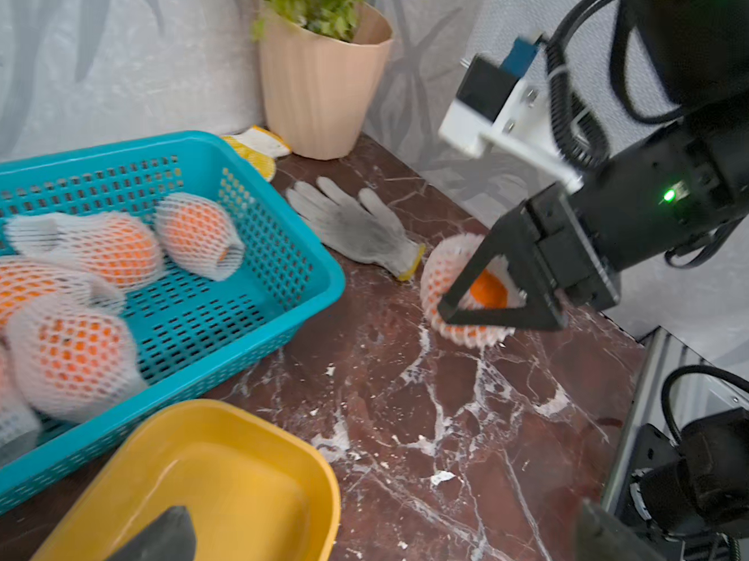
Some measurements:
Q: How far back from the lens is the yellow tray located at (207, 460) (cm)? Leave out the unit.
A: 33.6
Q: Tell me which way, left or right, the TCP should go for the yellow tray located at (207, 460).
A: left
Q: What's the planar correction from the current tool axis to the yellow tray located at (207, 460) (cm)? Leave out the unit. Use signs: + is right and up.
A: [-15.2, -17.5]
